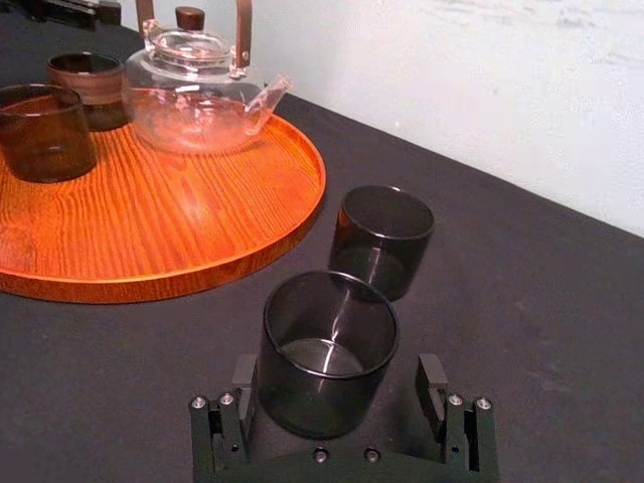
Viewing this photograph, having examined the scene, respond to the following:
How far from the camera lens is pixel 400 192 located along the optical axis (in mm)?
291

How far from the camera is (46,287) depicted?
9.13 inches

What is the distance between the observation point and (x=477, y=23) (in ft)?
1.368

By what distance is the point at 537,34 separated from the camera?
392mm

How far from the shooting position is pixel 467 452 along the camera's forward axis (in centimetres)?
14.4

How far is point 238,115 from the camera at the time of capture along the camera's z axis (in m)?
0.378

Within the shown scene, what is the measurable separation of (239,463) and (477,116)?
44.6 cm

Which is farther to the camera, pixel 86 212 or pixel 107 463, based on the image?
pixel 86 212

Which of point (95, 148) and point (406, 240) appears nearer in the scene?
point (406, 240)

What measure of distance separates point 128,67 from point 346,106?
0.284 meters

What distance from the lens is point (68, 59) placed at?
40.3cm

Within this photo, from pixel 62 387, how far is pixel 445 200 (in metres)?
0.349

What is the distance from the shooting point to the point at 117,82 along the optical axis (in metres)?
0.388

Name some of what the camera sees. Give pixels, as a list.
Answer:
- dark glass (329, 347)

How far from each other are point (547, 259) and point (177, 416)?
0.321 meters

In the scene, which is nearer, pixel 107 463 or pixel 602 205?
pixel 107 463

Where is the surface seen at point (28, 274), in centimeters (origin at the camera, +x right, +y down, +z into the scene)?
(-17.2, 1.5, 22.9)

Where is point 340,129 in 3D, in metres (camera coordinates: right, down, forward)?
(0.021, -0.152, 0.510)
